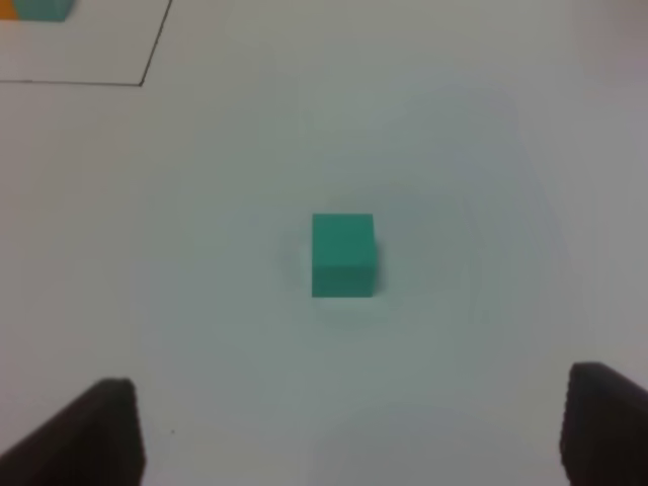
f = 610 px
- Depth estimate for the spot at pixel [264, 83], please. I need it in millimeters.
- Depth: 536 mm.
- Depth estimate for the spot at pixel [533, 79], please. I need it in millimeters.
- Depth: 554 mm.
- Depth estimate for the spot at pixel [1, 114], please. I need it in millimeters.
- Depth: 498 mm.
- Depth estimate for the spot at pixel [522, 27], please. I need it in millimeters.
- Depth: 601 mm.
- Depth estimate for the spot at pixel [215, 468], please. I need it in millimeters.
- Depth: 338 mm.
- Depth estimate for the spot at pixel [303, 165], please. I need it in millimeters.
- Depth: 479 mm.
